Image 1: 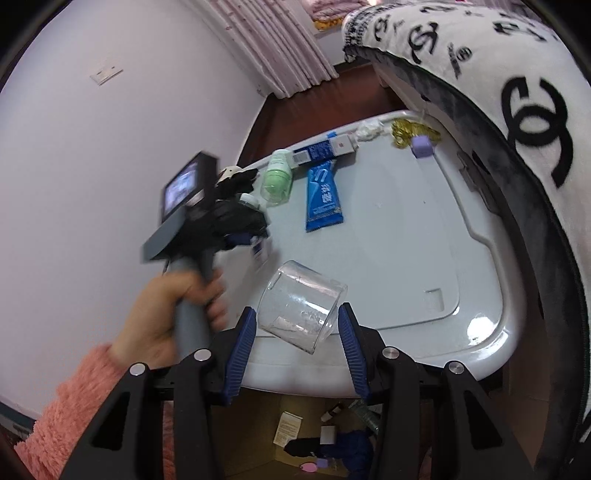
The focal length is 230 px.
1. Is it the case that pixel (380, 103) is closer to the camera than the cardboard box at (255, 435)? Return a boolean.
false
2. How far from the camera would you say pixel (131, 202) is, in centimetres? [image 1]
I'd say 61.4 centimeters.
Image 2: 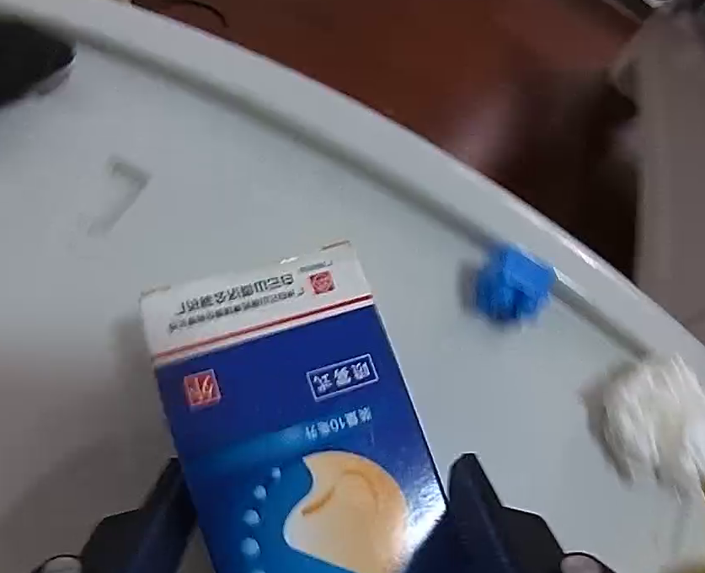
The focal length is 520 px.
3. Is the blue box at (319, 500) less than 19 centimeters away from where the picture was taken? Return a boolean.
true
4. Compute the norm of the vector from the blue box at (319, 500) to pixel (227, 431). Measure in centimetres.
Looks like 2.1 centimeters.
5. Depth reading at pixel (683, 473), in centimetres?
I'd estimate 14.5 centimeters.
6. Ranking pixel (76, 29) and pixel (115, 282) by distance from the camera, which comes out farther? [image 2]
The farther one is pixel (76, 29).
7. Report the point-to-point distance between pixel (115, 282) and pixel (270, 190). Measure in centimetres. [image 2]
Estimated: 5.7 centimeters.
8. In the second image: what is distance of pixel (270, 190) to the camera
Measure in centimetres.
The camera is 16.3 centimeters from pixel (270, 190).
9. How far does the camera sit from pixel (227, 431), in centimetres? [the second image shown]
That's 9.1 centimeters.
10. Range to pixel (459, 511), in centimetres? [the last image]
About 9.3 centimeters from the camera.
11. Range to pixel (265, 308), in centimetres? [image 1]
13.3 centimeters, roughly.
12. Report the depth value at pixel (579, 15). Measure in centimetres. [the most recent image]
That's 127.0 centimeters.
